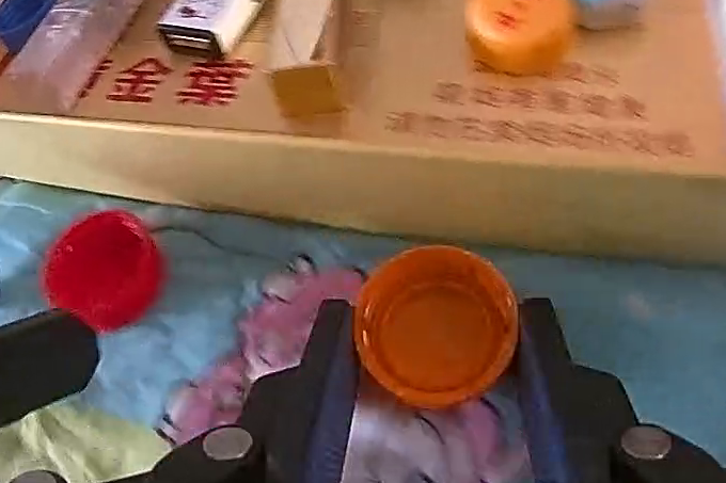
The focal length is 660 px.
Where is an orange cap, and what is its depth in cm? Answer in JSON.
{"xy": [437, 316], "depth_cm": 12.1}
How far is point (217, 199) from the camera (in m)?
0.153
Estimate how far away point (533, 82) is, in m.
0.178
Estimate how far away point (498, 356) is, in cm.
11.2
